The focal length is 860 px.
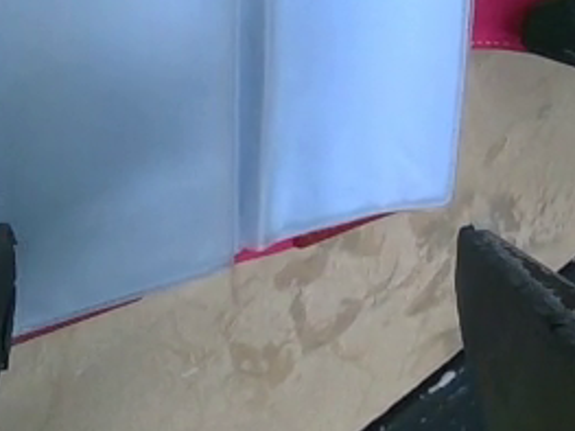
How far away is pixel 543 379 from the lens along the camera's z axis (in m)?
0.104

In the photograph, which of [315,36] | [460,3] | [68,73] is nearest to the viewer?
[68,73]

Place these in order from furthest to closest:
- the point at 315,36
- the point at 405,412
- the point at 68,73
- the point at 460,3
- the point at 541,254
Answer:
the point at 541,254
the point at 405,412
the point at 460,3
the point at 315,36
the point at 68,73

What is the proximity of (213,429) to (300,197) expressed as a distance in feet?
0.215

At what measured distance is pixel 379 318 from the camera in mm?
261

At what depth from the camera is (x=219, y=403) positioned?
0.728 feet

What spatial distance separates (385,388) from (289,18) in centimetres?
13.6

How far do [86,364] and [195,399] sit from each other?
36mm

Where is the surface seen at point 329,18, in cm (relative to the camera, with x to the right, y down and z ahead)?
(0.9, -4.4, 18.9)

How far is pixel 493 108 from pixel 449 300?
2.55 inches

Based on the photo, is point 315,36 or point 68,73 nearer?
point 68,73

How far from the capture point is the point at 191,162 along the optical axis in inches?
6.91

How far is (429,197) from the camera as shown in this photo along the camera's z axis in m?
0.227

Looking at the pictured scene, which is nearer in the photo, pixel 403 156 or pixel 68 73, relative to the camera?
pixel 68 73

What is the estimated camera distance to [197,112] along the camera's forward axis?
6.77 inches

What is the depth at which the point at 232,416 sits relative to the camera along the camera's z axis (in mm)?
227

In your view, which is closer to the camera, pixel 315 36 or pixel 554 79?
pixel 315 36

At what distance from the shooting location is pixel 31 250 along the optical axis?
0.157 metres

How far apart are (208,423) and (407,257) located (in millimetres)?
80

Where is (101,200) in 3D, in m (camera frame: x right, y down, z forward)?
(-0.035, -0.003, 0.163)

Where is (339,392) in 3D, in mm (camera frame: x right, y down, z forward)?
(15, 51, 257)

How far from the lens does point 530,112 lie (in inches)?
11.33

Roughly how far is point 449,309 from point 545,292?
0.580 feet
